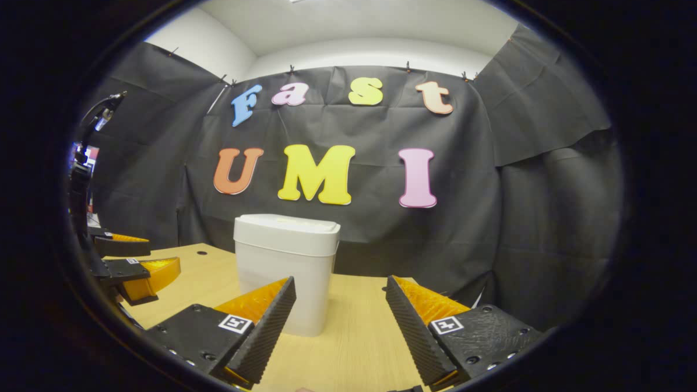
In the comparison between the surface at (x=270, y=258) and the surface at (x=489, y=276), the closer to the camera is the surface at (x=270, y=258).
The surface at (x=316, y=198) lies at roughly 836mm from the camera.
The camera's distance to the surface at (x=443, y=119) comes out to 783mm.
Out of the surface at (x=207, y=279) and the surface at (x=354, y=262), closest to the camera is the surface at (x=207, y=279).
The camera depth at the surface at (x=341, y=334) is 328mm.
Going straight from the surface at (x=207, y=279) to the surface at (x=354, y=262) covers 623mm.
